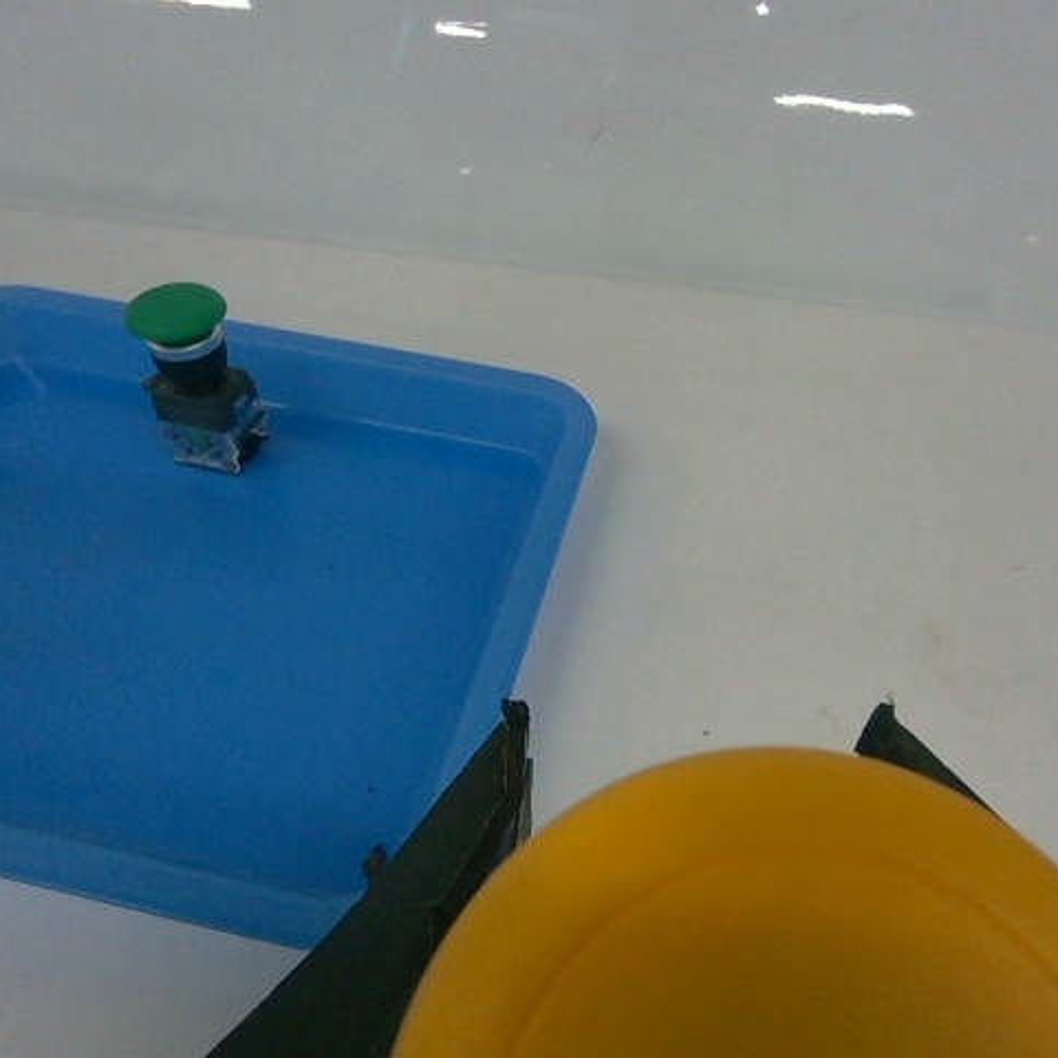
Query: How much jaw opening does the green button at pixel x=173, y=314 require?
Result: 37 millimeters
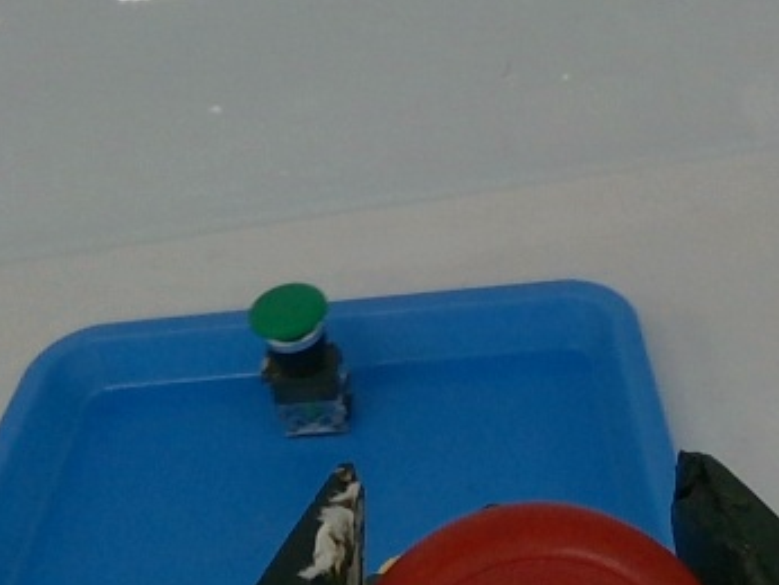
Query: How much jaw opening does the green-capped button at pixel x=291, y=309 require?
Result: 35 millimeters
